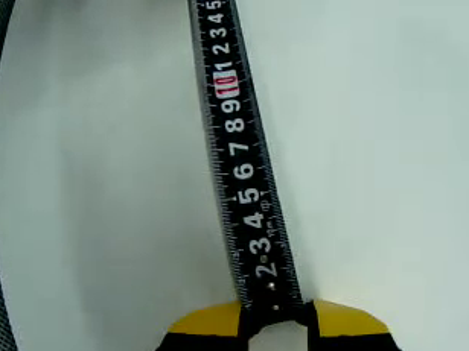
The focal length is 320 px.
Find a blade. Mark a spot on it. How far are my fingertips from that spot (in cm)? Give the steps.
Where the fingertips would meet: at (292, 297), depth ≈ 12.5 cm
Blade: at (239, 157), depth ≈ 12.6 cm
Ahead = object depth - fingertip depth = 12.6 - 12.5 = 0.1 cm
Right of the fingertips ≈ -2.1 cm
Down from the fingertips ≈ -5.9 cm
Distance = √(ahead² + right² + down²) = √(0.1² + (-2.1)² + (-5.9)²) = 6.3 cm
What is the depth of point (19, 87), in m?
0.159
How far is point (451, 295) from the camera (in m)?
0.121
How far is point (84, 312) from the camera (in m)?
0.125
